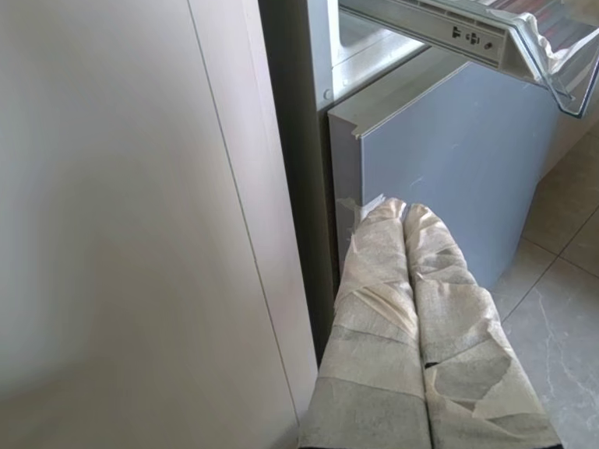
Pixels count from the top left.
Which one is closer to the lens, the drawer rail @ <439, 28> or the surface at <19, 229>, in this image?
the surface at <19, 229>
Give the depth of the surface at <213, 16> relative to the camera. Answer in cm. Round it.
43 cm
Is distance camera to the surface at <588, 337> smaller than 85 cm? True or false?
false
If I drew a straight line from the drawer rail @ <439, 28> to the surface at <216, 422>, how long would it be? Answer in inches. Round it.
24 in
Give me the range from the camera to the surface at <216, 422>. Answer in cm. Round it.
76 cm
